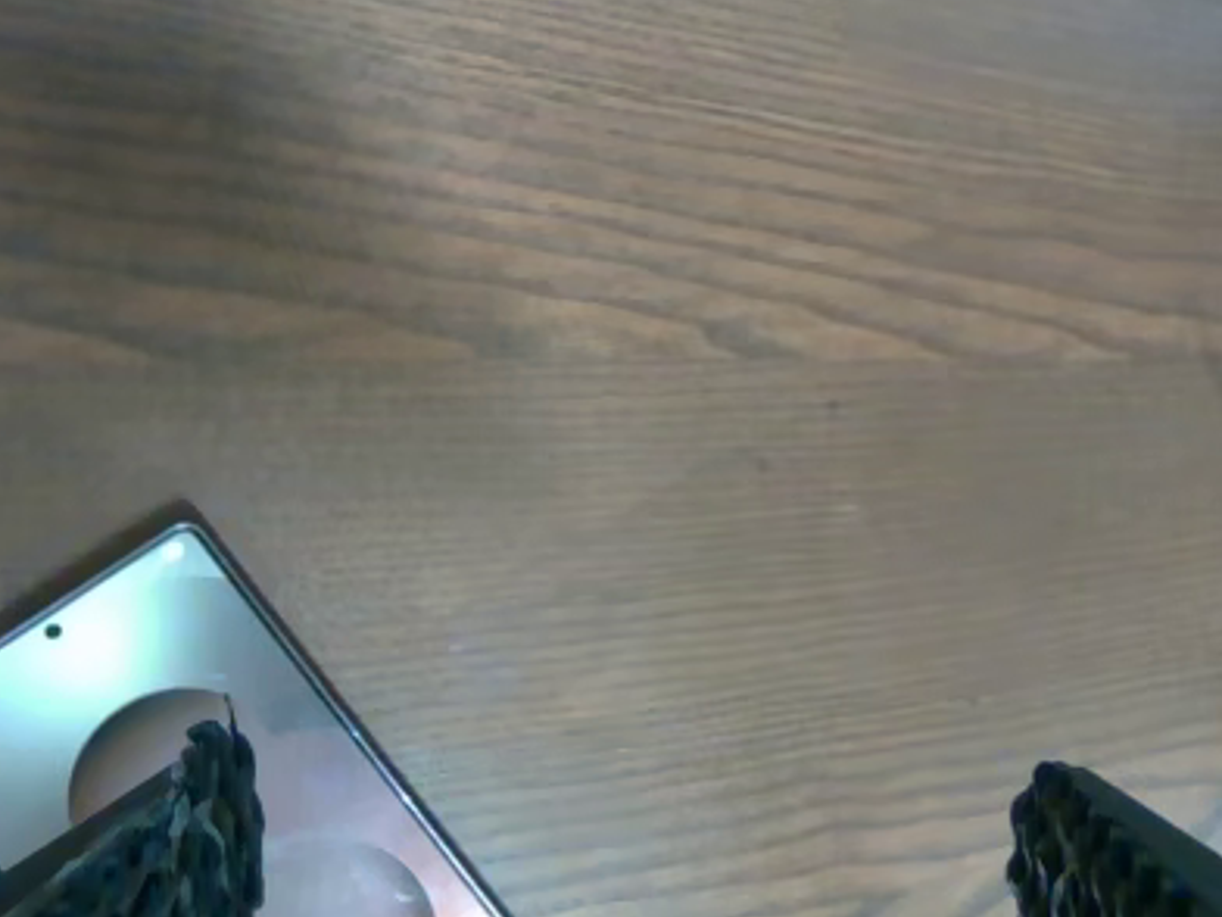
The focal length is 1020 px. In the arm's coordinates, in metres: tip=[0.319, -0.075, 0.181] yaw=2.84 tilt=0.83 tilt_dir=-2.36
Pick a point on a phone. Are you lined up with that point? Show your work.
Phone: at (57, 715)
Spot straight below the gripper: (320, 755)
Offset right in the picture ≈ -0.059 m
Offset up in the picture ≈ 0.009 m
Picture right, in the arm's axes = (cos(yaw), sin(yaw)) = (cos(2.84), sin(2.84)) = (-0.955, 0.297)
Picture up, in the arm's axes = (-sin(yaw), cos(yaw)) = (-0.297, -0.955)
Move = offset right × picture right + offset up × picture up = -0.059 × (-0.955, 0.297) + 0.009 × (-0.297, -0.955) = (0.054, -0.026) m
New position = tip + move = (0.319, -0.075) + (0.054, -0.026) = (0.373, -0.101) m
Distance to move = √(0.054² + (-0.026)²) = 0.060 m
Lined up (within 0.02 m)? 0.060 ≥ 0.02, so no
